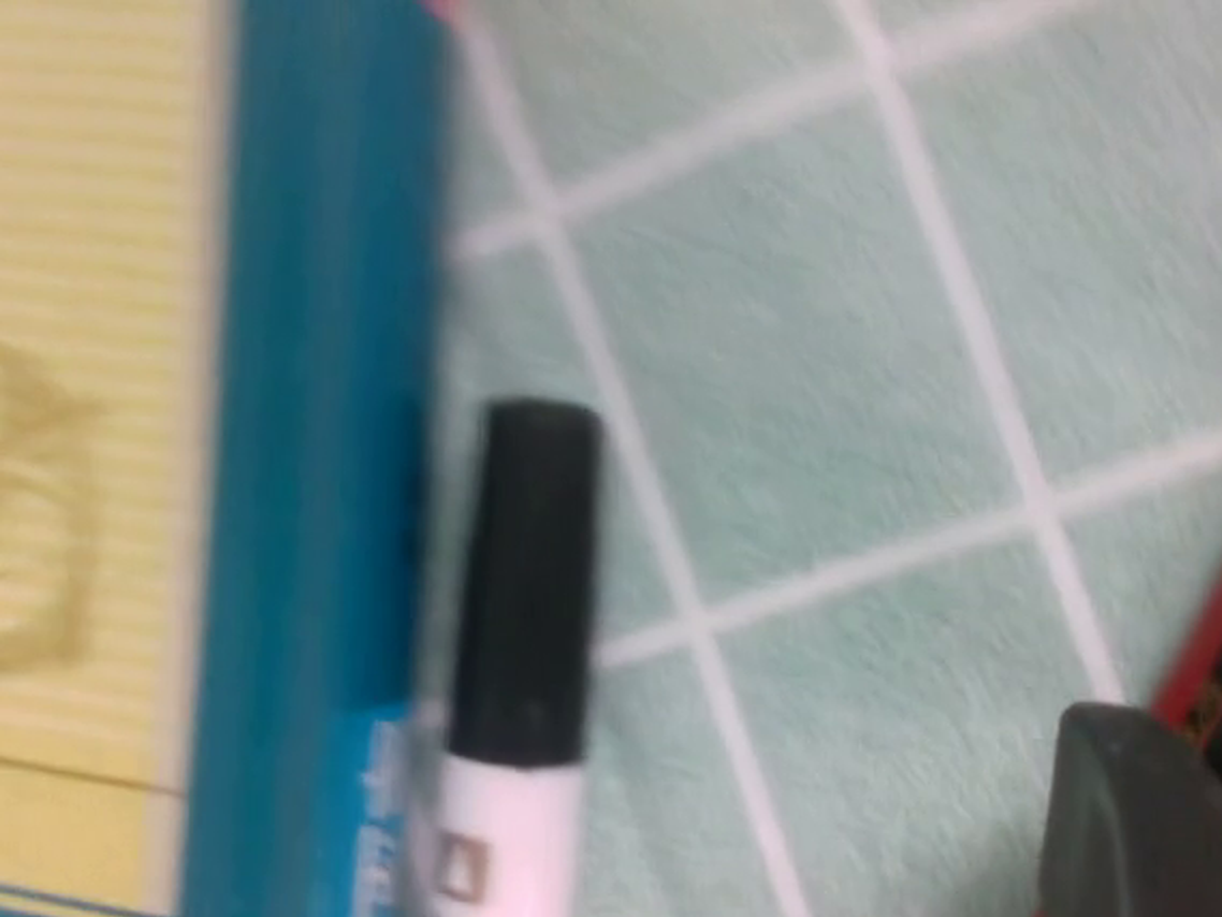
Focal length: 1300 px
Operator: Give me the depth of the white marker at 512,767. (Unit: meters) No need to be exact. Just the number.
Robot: 0.14
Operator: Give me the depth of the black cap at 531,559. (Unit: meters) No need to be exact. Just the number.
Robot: 0.14
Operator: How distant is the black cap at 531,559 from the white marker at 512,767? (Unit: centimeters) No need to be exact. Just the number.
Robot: 2
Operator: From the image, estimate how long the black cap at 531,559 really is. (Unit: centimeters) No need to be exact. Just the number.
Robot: 4
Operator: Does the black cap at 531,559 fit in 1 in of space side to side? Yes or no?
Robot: yes
